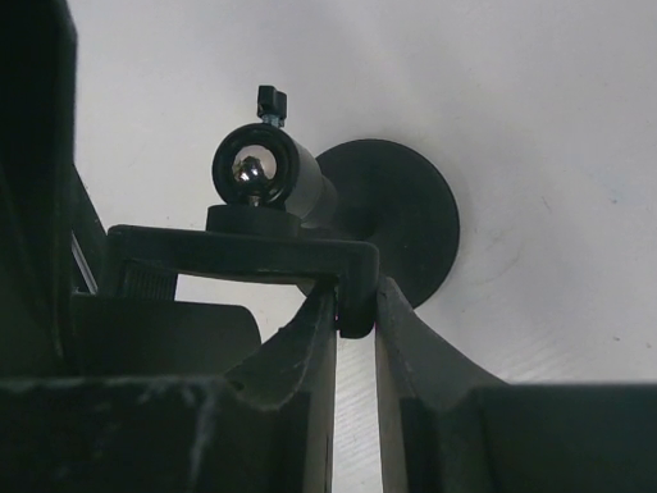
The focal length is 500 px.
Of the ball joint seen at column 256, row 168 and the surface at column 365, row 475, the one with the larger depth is the surface at column 365, row 475.
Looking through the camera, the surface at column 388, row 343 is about 9.6 centimeters away.
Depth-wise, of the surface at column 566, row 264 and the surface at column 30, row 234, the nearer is the surface at column 30, row 234.
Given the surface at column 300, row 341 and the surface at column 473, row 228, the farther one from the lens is the surface at column 473, row 228.
